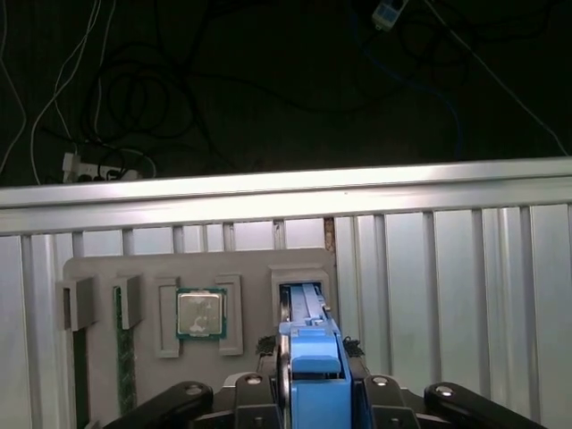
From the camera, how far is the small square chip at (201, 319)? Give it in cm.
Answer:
about 25.9 cm
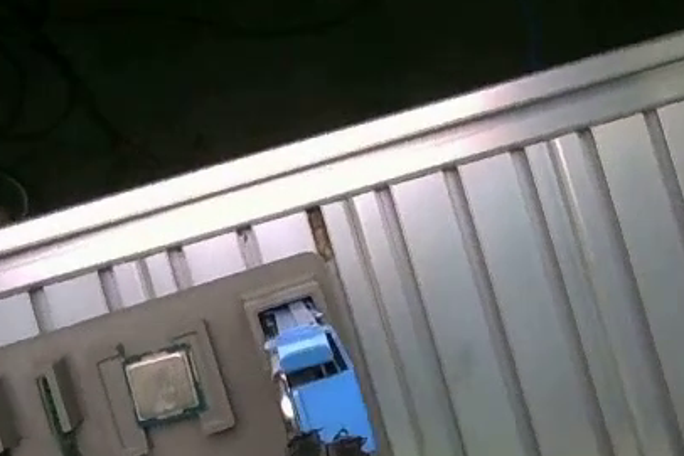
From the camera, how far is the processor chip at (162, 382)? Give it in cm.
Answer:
about 34.4 cm
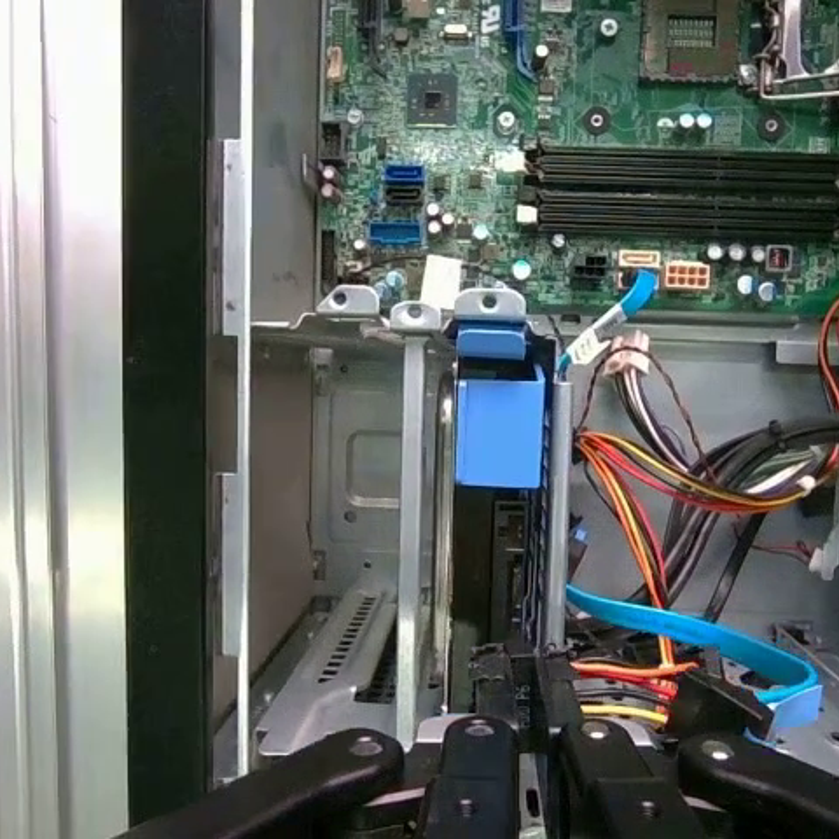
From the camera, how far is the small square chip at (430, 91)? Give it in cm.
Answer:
about 29.5 cm
